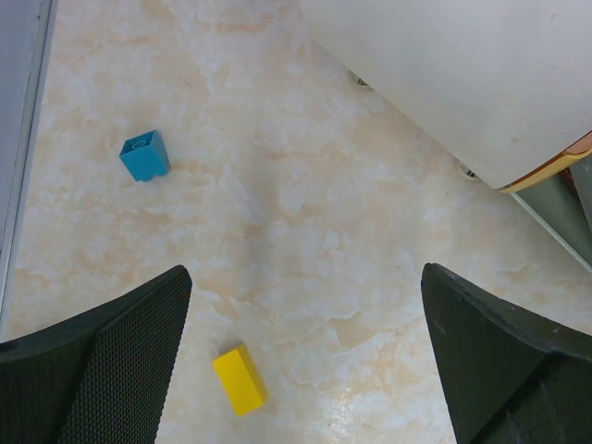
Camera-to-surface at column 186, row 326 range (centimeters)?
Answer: 36.2cm.
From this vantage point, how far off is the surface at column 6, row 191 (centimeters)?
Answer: 44.5cm.
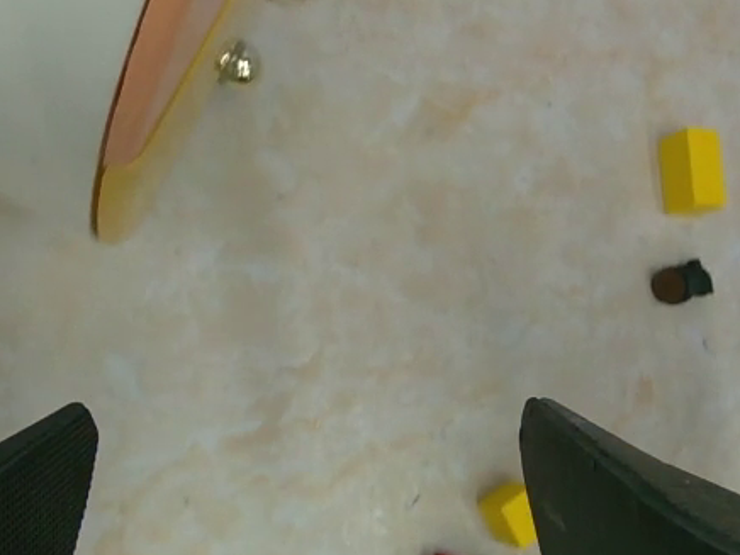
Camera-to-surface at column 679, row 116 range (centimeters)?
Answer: 51.1cm.
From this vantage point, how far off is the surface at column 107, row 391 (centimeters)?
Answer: 34.2cm.
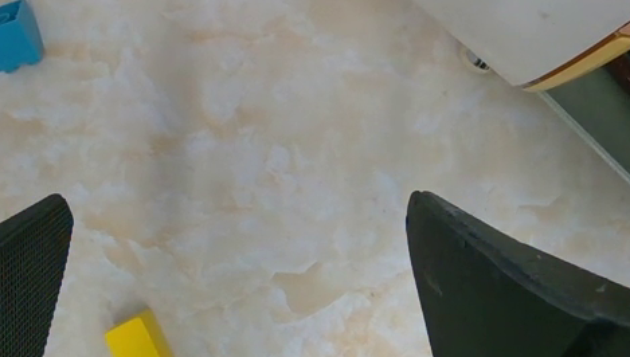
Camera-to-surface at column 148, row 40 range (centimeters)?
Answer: 35.4cm.
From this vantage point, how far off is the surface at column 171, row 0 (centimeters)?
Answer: 35.5cm.
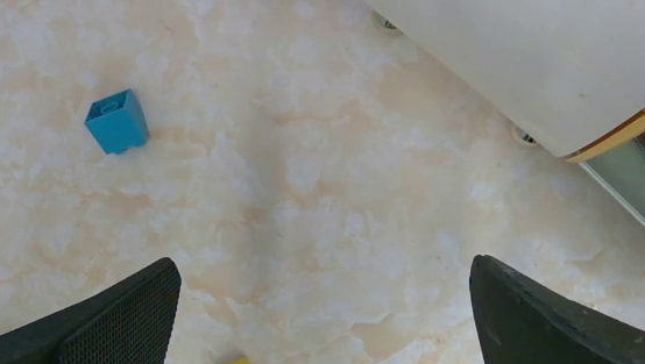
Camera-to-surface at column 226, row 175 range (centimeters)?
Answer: 36.7cm.
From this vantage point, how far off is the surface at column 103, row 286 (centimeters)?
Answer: 36.4cm.
